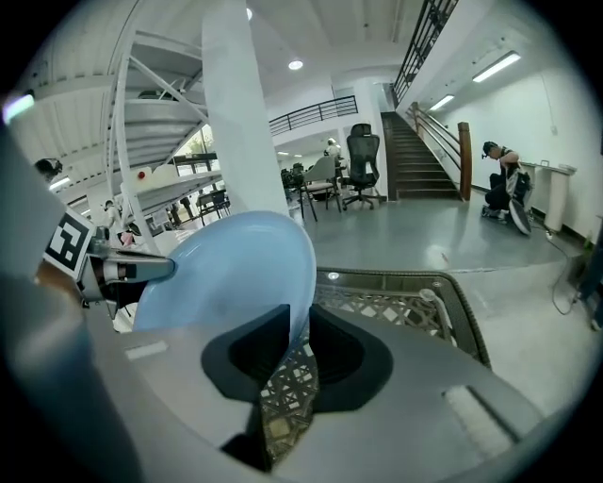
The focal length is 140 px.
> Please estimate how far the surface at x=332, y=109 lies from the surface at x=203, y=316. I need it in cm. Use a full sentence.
The surface at x=332, y=109 and the surface at x=203, y=316 sit about 716.7 cm from each other.
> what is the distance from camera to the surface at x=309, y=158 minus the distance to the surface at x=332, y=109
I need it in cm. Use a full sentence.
Along the optical axis, the surface at x=309, y=158 is offset behind the surface at x=332, y=109 by 190.0 cm.
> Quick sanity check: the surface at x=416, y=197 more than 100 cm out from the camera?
yes
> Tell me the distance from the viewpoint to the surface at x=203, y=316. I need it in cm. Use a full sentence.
The surface at x=203, y=316 appears at a camera distance of 14.3 cm.
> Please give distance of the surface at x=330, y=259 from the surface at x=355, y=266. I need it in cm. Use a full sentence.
In the real scene, the surface at x=330, y=259 and the surface at x=355, y=266 are separated by 19.9 cm, point to point.
